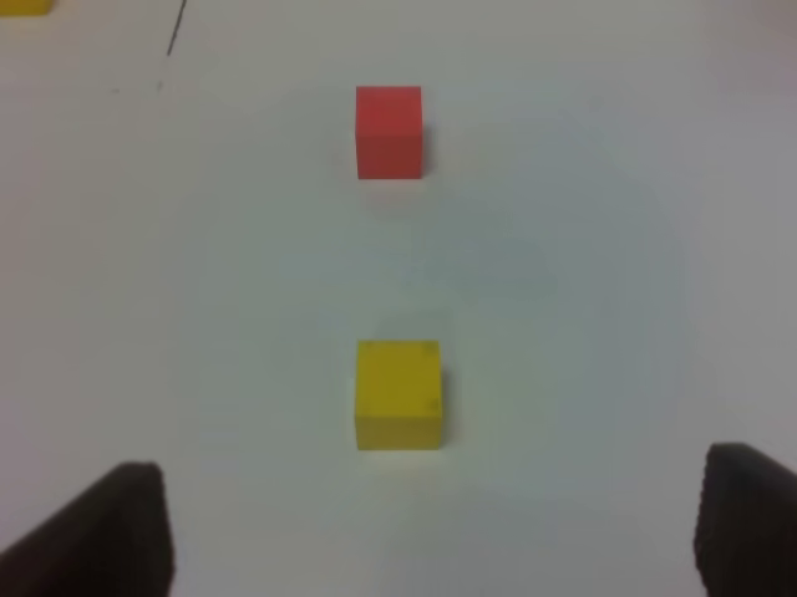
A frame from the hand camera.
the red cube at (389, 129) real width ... 3.9 centimeters
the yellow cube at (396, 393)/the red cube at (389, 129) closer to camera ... The yellow cube
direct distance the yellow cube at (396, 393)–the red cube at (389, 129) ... 16.9 centimeters
